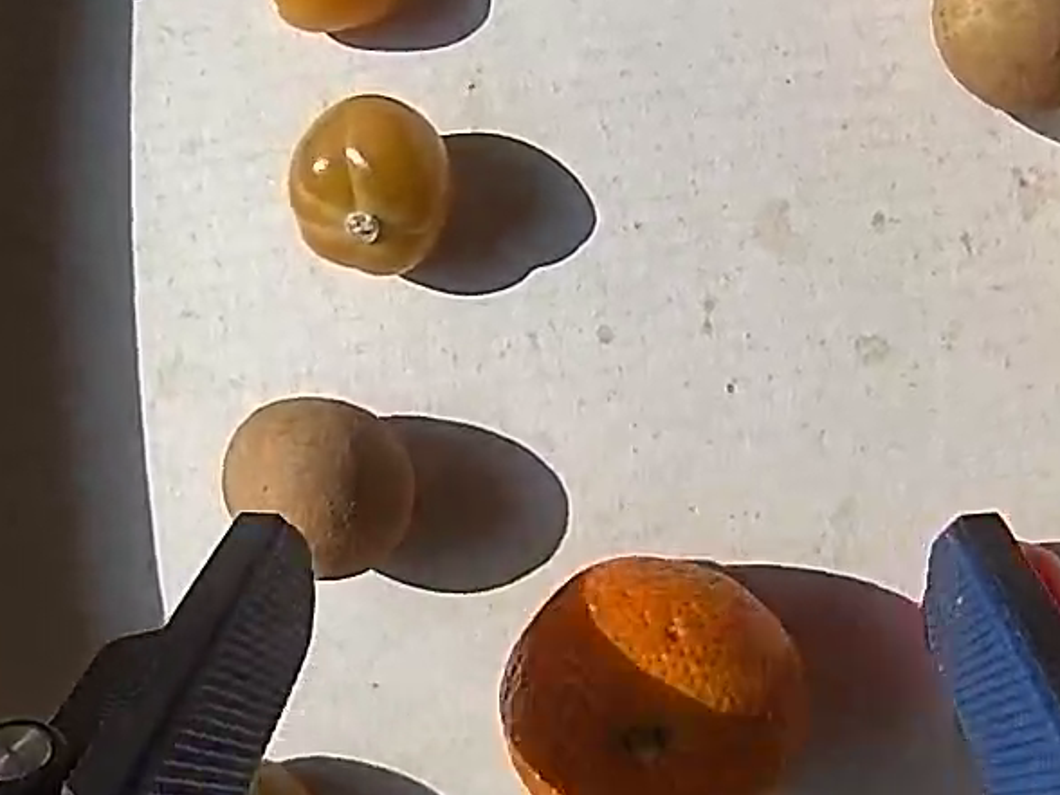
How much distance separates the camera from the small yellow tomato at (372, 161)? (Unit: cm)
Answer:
14.4cm
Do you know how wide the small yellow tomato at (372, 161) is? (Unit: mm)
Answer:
22mm
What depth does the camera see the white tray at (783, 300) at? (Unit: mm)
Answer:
157mm
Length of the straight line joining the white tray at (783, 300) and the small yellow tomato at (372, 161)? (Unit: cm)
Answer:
6.0cm
